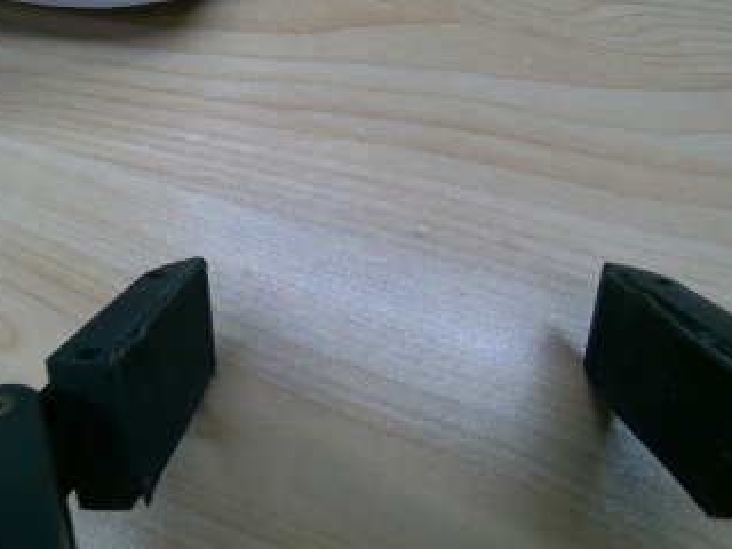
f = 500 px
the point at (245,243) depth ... 115 mm
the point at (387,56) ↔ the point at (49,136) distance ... 95 mm
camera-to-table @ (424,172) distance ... 125 mm
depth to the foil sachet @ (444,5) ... Not visible
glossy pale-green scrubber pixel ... No glossy pale-green scrubber in this image
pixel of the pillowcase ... Not in the image
